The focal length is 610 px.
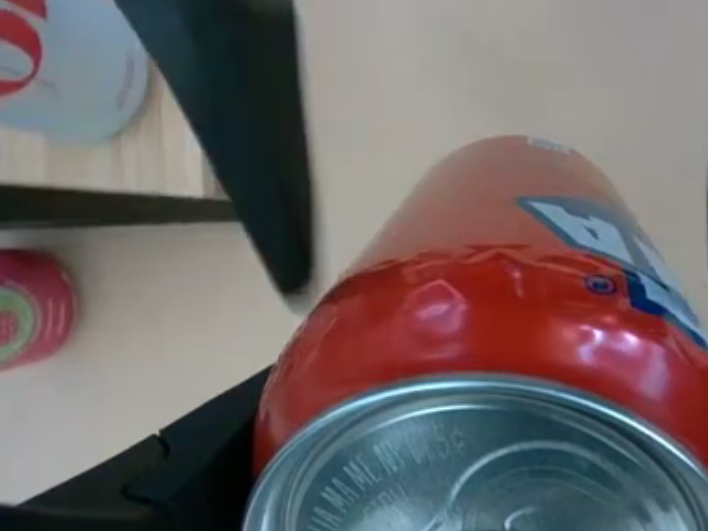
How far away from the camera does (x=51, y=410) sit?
378 mm

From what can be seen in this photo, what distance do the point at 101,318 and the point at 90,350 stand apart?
2.0cm

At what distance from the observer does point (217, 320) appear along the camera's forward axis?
1.151ft

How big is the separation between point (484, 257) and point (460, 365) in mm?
16

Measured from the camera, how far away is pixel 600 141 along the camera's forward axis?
29.8 centimetres

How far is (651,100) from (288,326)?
0.225 metres

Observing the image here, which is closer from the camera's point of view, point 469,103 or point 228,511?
point 228,511

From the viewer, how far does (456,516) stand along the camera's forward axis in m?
0.070

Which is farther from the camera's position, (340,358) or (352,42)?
(352,42)

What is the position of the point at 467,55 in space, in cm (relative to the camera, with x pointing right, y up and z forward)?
(6.0, 10.9, 31.1)

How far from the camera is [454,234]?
86 millimetres

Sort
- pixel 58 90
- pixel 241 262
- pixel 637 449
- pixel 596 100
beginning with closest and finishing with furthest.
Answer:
pixel 637 449, pixel 58 90, pixel 596 100, pixel 241 262

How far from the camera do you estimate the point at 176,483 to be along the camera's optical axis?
0.066 metres

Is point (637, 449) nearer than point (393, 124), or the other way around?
point (637, 449)

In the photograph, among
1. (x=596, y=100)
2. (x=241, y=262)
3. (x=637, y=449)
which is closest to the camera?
(x=637, y=449)

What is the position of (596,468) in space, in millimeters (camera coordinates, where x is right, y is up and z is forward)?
(27, -23, 65)

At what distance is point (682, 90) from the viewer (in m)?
0.287

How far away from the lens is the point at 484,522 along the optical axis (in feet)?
0.230

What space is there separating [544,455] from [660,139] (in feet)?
0.904

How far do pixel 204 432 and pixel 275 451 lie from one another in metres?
0.010

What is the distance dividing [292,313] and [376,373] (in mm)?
273

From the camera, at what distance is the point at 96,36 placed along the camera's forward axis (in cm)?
25.9

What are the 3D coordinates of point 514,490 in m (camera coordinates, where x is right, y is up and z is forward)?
(0.019, -0.026, 0.068)
